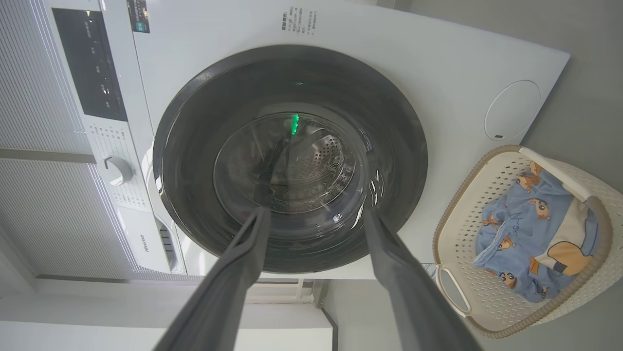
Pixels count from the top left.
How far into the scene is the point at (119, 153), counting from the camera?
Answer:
0.400 m.
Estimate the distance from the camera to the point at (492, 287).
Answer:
0.434 m.
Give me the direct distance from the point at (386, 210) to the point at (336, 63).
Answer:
0.283 m.
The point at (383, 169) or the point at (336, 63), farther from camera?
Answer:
The point at (383, 169).
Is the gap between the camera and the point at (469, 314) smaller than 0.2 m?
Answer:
No.
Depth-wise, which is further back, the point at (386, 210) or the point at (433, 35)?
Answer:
The point at (386, 210).
